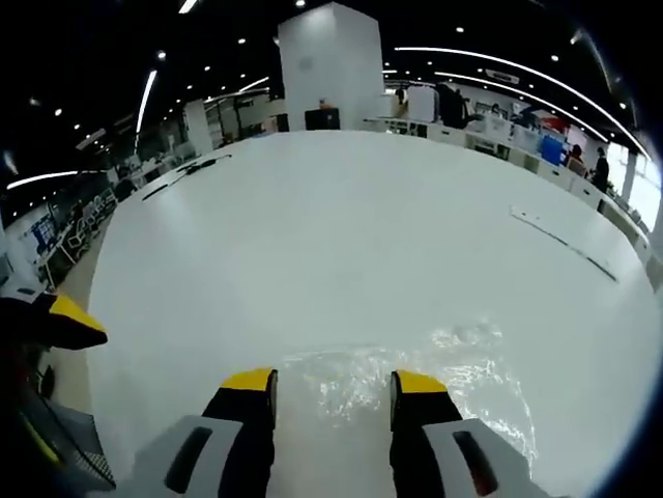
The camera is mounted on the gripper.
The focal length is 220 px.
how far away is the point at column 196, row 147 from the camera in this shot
163.3 in
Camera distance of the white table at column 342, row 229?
9.9 in
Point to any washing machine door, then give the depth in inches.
not found
